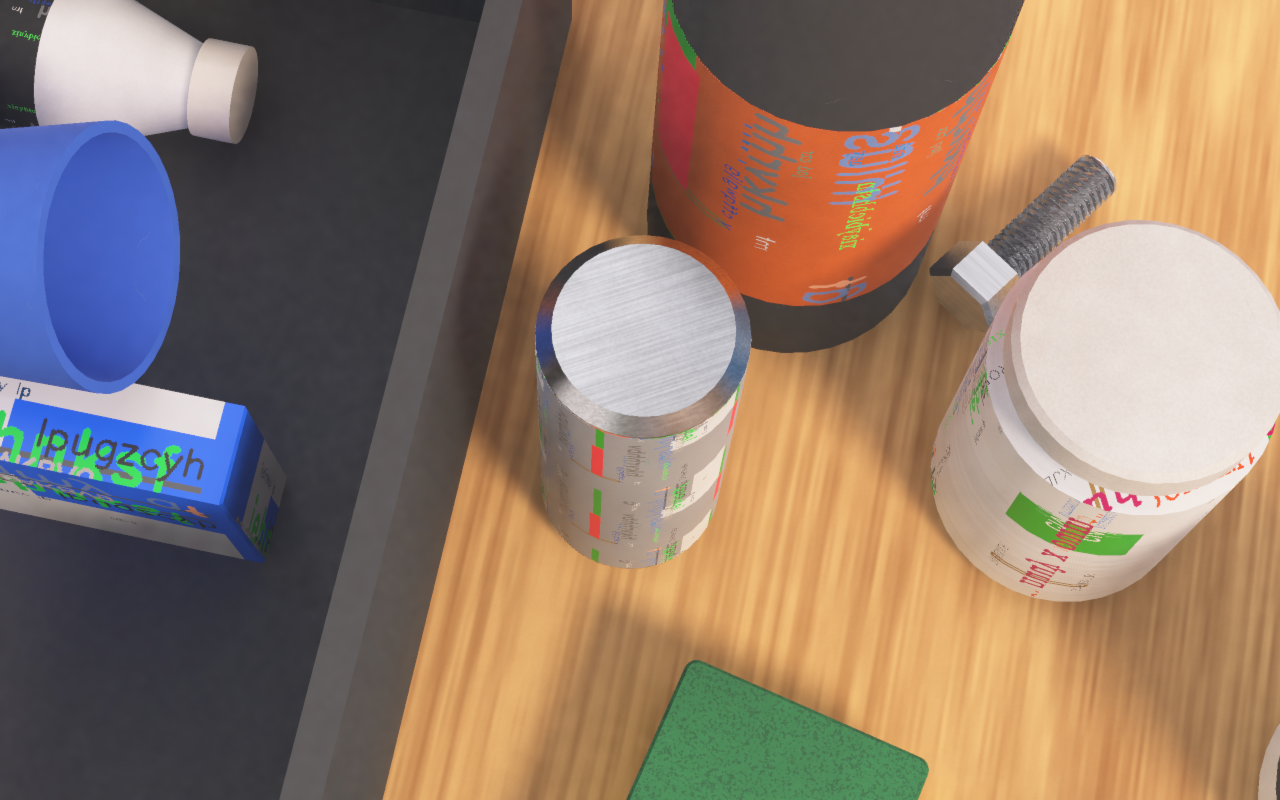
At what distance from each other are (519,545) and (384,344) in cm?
7.5

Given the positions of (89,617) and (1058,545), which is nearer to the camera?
(1058,545)

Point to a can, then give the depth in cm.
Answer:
(637, 396), 52.8 cm

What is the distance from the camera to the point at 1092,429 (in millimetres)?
545

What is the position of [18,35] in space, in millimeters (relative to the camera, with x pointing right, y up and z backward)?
(-184, 108, -648)

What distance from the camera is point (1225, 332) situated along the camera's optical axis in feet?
1.82

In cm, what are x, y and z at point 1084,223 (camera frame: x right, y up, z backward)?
(14.0, 5.6, -69.3)

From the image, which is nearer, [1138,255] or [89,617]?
[1138,255]

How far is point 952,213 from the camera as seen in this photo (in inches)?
27.27

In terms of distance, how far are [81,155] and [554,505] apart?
16.3 cm

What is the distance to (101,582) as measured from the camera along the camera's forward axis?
64.3 cm

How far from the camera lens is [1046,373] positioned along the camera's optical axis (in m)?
0.55

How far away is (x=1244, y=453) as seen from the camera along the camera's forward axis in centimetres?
54.5

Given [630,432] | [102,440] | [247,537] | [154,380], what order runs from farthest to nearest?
[154,380]
[247,537]
[102,440]
[630,432]

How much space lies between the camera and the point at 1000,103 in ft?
2.31

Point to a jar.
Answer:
[1108, 409]

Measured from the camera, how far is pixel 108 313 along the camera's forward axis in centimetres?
58.1

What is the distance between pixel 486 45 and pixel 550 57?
10.0 cm

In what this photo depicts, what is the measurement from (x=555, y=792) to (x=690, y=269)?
175 millimetres
